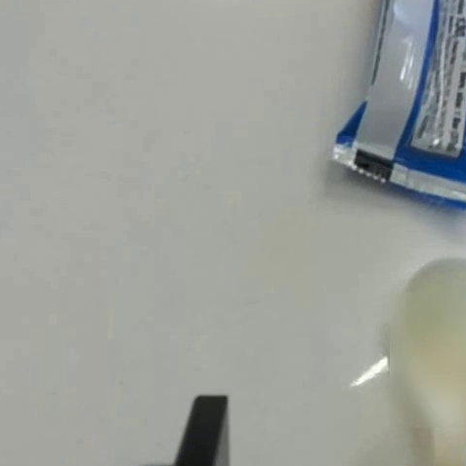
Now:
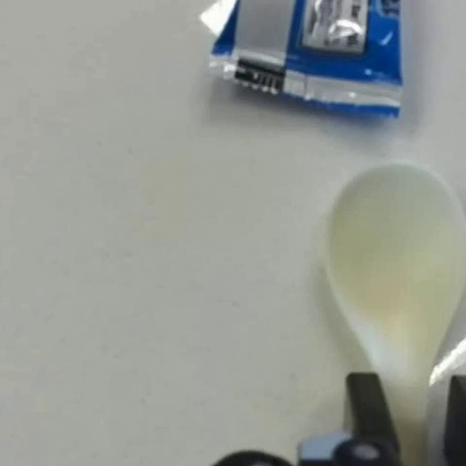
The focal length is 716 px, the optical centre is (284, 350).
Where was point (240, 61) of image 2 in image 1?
[358, 152]
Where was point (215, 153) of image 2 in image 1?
[327, 224]
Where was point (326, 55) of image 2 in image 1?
[428, 155]
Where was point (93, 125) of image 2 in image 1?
[229, 190]
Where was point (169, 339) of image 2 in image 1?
[282, 377]
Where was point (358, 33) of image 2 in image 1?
[456, 142]
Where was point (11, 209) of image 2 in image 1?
[159, 256]
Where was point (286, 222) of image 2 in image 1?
[380, 288]
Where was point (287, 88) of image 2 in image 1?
[393, 178]
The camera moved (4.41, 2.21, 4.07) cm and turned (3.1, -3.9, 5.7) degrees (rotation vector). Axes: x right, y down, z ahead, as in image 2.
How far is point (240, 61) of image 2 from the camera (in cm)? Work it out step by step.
Same point in image 1: (358, 152)
Lens distortion: small
Without the rotation = (358, 152) rotated by (-3.1, 3.9, -5.7) degrees = (388, 183)
Disparity in x = 388 - 240 = 148 px
Pixels from centre = 388 - 284 = 104 px
Depth = (focal length * move right - pixels from centre * move ahead) / disparity = (716 * 4.41 - 104 * 4.07) / 148 = (3157.56 - 423.28) / 148 = 2734.28 / 148 = 18.5 cm
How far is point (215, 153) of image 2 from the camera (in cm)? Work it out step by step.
Same point in image 1: (327, 224)
Lens distortion: small
Without the rotation = (327, 224) rotated by (-3.1, 3.9, -5.7) degrees = (365, 257)
Disparity in x = 365 - 215 = 150 px
Pixels from centre = 365 - 284 = 81 px
Depth = (focal length * move right - pixels from centre * move ahead) / disparity = (716 * 4.41 - 81 * 4.07) / 150 = (3157.56 - 329.67) / 150 = 2827.89 / 150 = 18.9 cm
